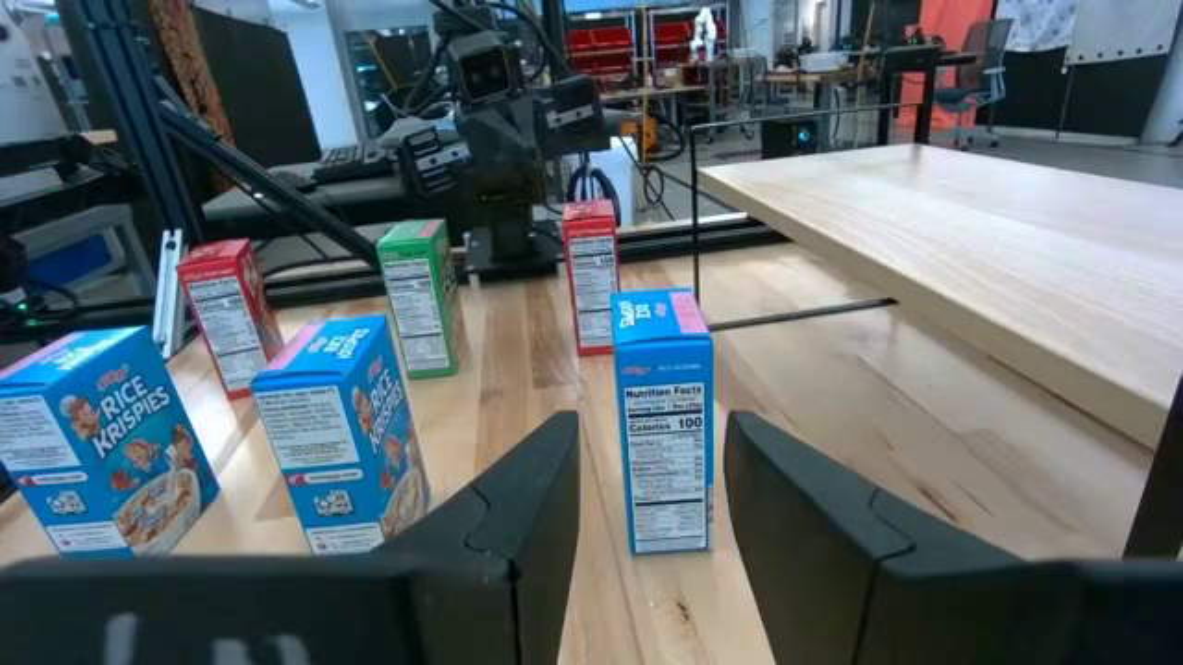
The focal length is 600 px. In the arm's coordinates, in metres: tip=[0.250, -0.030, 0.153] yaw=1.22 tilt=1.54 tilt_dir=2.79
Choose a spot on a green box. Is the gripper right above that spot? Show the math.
Green box: at (413, 246)
Where the gripper would land: below the picture
Offset right in the picture: about -0.163 m
Offset up in the picture: about 0.373 m
Picture right, in the arm's axes = (cos(yaw), sin(yaw)) = (cos(1.22), sin(1.22)) = (0.344, 0.939)
Picture up, in the arm's axes = (-sin(yaw), cos(yaw)) = (-0.939, 0.344)
Move = offset right * picture right + offset up * picture up = -0.163 * (0.344, 0.939) + 0.373 * (-0.939, 0.344) = (-0.406, -0.025) m
Goal = tip + move = (0.250, -0.030) + (-0.406, -0.025) = (-0.156, -0.055) m
Length of the move = sqrt((-0.406)^2 + (-0.025)^2) = 0.407 m
Lined up (within 0.02 m)? 0.407 >= 0.02, so no
